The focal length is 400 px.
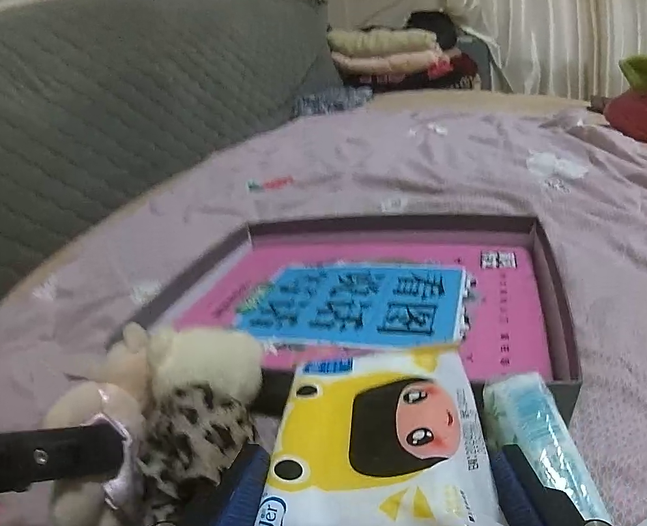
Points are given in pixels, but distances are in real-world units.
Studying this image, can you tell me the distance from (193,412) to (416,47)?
1955mm

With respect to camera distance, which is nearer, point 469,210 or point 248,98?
point 469,210

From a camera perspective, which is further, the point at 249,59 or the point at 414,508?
the point at 249,59

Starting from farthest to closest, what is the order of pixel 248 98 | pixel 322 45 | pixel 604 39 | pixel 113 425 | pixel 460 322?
pixel 604 39 → pixel 322 45 → pixel 248 98 → pixel 460 322 → pixel 113 425

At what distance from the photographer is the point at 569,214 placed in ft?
1.207

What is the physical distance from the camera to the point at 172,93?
926 millimetres

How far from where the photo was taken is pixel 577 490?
3.53 inches

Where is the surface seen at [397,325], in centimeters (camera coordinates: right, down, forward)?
(4.9, 4.2, 26.5)

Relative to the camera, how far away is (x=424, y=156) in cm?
61.1

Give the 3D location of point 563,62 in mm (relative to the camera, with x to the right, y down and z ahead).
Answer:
(1499, -1447, 2116)

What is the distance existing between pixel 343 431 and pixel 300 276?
0.813 feet

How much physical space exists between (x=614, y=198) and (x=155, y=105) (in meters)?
0.947

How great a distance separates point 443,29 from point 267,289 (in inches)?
101.20

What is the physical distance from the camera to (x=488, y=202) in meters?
0.420

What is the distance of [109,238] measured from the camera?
1.893ft

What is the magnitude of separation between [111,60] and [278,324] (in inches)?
32.84

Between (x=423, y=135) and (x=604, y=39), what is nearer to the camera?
(x=423, y=135)

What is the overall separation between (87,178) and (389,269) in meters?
0.679

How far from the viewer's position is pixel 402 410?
12.6 centimetres

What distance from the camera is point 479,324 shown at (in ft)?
0.817

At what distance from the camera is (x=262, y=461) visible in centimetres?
10.6

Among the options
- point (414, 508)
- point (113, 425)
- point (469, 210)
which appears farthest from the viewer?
point (469, 210)

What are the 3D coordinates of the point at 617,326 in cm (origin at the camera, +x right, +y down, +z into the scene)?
(19.7, 3.4, 21.7)
